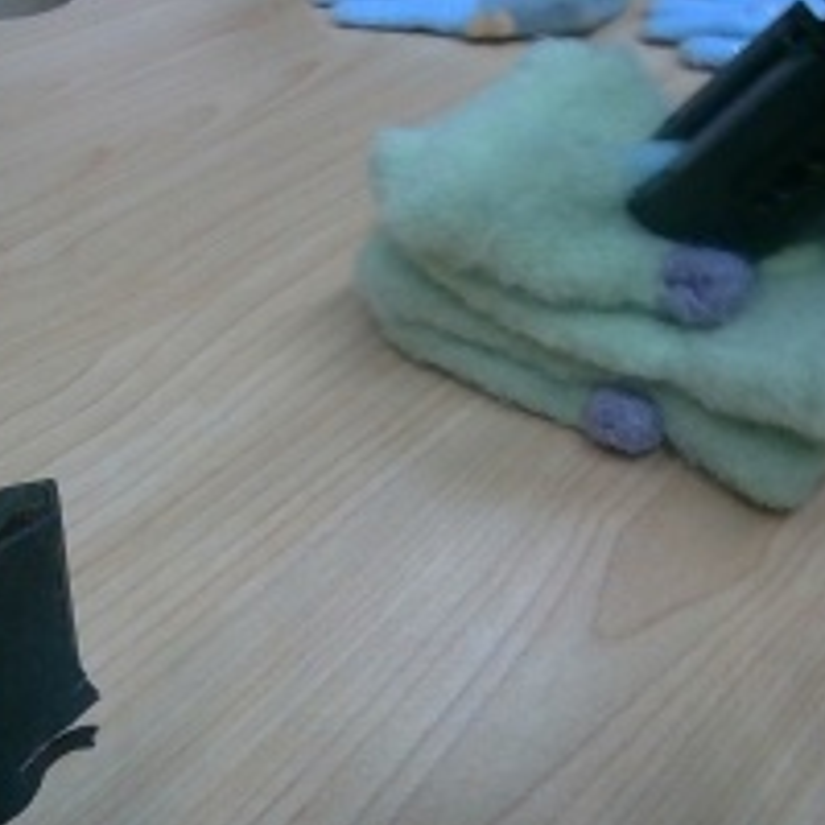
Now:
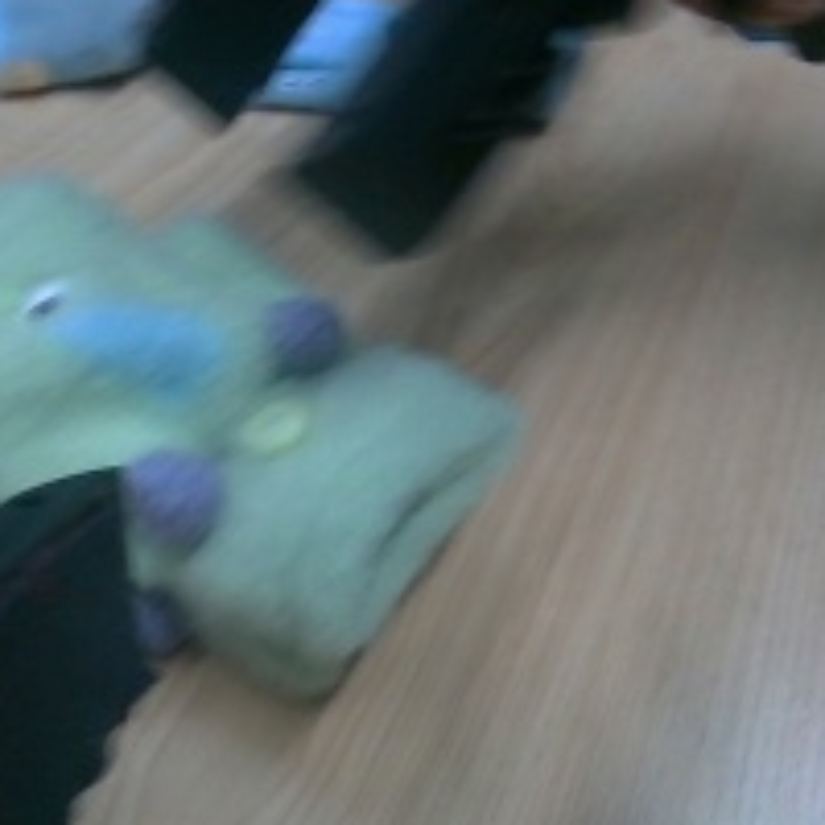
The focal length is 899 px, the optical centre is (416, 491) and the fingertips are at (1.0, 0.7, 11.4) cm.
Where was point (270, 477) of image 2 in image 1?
[786, 289]
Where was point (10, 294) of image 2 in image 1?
[589, 114]
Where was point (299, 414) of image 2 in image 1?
[814, 251]
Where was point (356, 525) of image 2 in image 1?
out of view
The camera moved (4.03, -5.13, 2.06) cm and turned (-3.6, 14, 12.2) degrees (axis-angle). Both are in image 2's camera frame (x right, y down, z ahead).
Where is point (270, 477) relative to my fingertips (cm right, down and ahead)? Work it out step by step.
Same point in image 1: (786, 289)
Lens distortion: small
Corrected for the turn = (786, 289) rotated by (3.6, -14, -12.2) degrees = (501, 195)
Shift in y = 195 − 477 = -282 px
Pixels from centre = 195 − 491 = -296 px
Depth = (focal length × move down − pixels from centre × move ahead) / shift = (899 × (-5.13) − (-296) × 2.06) / (-282) = (-4611.87 − (-609.76)) / (-282) = -4002.11 / (-282) = 14.2 cm
Right of the camera = (x − centre x) × depth / focal length = (270 − 416) × 14.2 / 899 = -2.3 cm
Down from the camera = (y − centre y) × depth / focal length = (477 − 491) × 14.2 / 899 = -0.2 cm
From the fingertips = (right, down, depth) − fingertips = (-2.3, -0.2, 14.2) − (1.0, 0.7, 11.4) = (-3.3, -0.9, 2.8) cm
Between the fingers? no
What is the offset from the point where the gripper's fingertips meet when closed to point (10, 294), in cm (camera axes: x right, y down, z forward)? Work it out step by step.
Same point in image 1: (589, 114)
Lens distortion: small
Corrected for the turn = (589, 114) rotated by (3.6, -14, -12.2) degrees = (279, 43)
Shift in x = 279 − 10 = 269 px
Pixels from centre = 279 − 416 = -137 px
Depth = (focal length × move right − pixels from centre × move ahead) / shift = (899 × 4.03 − (-137) × 2.06) / 269 = (3622.97 − (-282.22)) / 269 = 3905.19 / 269 = 14.5 cm
Right of the camera = (x − centre x) × depth / focal length = (10 − 416) × 14.5 / 899 = -6.5 cm
Down from the camera = (y − centre y) × depth / focal length = (294 − 491) × 14.5 / 899 = -3.2 cm
From the fingertips = (right, down, depth) − fingertips = (-6.5, -3.2, 14.5) − (1.0, 0.7, 11.4) = (-7.5, -3.9, 3.1) cm
Between the fingers? no
